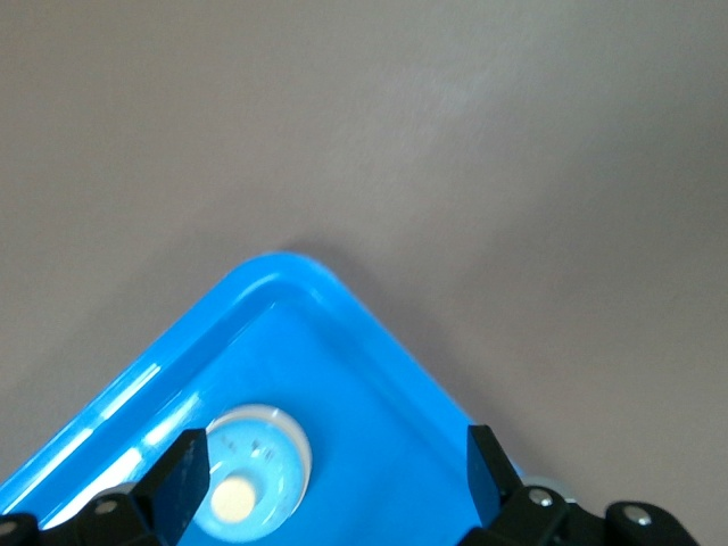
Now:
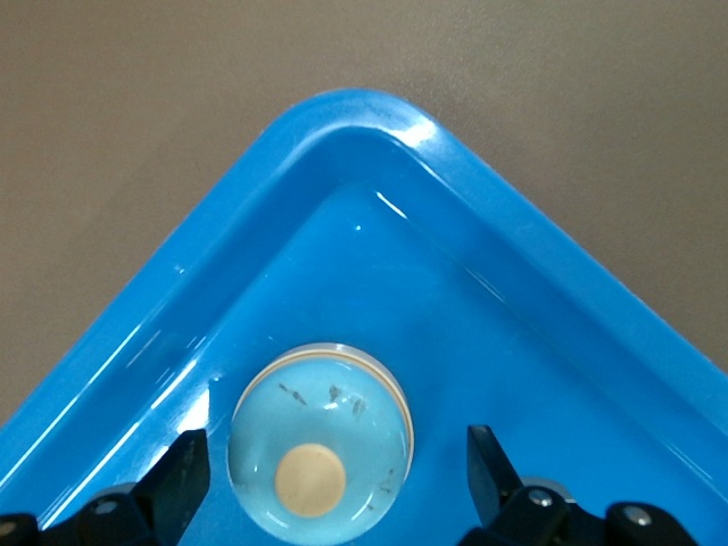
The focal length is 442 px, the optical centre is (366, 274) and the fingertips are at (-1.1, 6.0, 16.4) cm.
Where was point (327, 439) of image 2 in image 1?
[246, 475]
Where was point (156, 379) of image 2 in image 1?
[142, 423]
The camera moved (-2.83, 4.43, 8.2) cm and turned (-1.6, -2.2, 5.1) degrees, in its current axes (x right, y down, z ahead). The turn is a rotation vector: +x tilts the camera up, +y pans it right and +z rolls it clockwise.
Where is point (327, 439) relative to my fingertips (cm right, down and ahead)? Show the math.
Same point in image 1: (246, 475)
Lens distortion: small
With the camera's turn undone = (246, 475) rotated by (1.6, 2.2, -5.1) degrees = (283, 467)
Disparity in x = 283 - 327 = -44 px
Pixels from centre = 283 - 366 = -83 px
Depth = (focal length · move right - pixels from centre · move ahead) / disparity = (442 · (-2.83) - (-83) · 8.2) / (-44) = (-1250.86 - (-680.6)) / (-44) = -570.26 / (-44) = 13.0 cm
Right of the camera = (x - centre x) · depth / focal length = (327 - 366) · 13.0 / 442 = -1.1 cm
Down from the camera = (y - centre y) · depth / focal length = (439 - 274) · 13.0 / 442 = 4.9 cm
From the fingertips = (right, down, depth) - fingertips = (-1.1, 4.9, 13.0) - (-1.1, 6.0, 16.4) = (0.0, -1.1, -3.4) cm
Would closing now pinch that exact spot? maybe
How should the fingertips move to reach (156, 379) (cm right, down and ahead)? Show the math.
Same point in image 1: (142, 423)
Lens distortion: small
With the camera's turn undone = (142, 423) rotated by (1.6, 2.2, -5.1) degrees = (178, 425)
Disparity in y = 425 - 379 = 46 px
Pixels from centre = 425 - 274 = 151 px
Depth = (focal length · move down - pixels from centre · move ahead) / disparity = (442 · 4.43 - 151 · 8.2) / 46 = (1958.06 - 1238.2) / 46 = 719.86 / 46 = 15.6 cm
Right of the camera = (x - centre x) · depth / focal length = (156 - 366) · 15.6 / 442 = -7.4 cm
Down from the camera = (y - centre y) · depth / focal length = (379 - 274) · 15.6 / 442 = 3.7 cm
From the fingertips = (right, down, depth) - fingertips = (-7.4, 3.7, 15.6) - (-1.1, 6.0, 16.4) = (-6.3, -2.3, -0.8) cm
Would closing now pinch that exact spot? no
